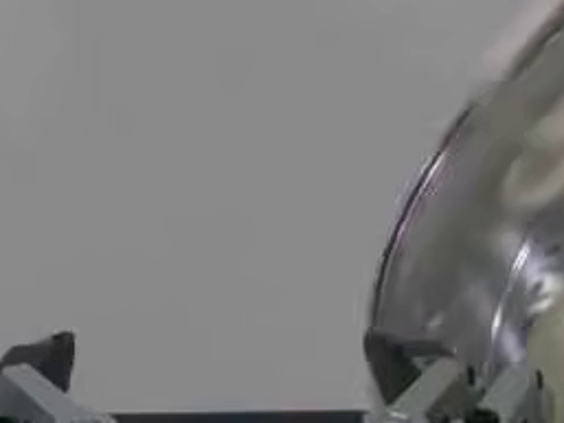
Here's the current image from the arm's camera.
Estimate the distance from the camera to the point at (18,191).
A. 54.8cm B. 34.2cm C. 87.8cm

A.

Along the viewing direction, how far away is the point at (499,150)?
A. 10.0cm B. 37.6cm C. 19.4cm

B.

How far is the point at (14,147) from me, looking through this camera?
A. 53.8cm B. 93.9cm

A.

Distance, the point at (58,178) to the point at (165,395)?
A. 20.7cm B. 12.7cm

A.

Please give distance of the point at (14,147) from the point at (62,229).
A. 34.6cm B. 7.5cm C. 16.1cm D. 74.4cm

B.

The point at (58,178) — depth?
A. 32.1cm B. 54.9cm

B.

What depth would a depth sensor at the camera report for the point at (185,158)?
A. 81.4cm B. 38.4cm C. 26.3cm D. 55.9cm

D.

